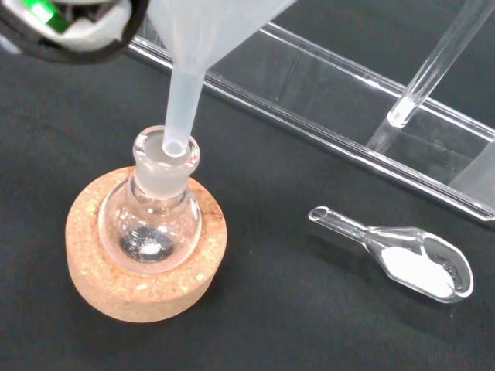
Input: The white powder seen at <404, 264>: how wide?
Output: 18 millimetres
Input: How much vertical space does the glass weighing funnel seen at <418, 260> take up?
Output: 27 millimetres
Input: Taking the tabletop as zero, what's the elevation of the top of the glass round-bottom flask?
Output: 93 millimetres
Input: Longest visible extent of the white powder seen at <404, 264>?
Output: 48 millimetres
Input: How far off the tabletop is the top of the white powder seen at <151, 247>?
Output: 37 millimetres
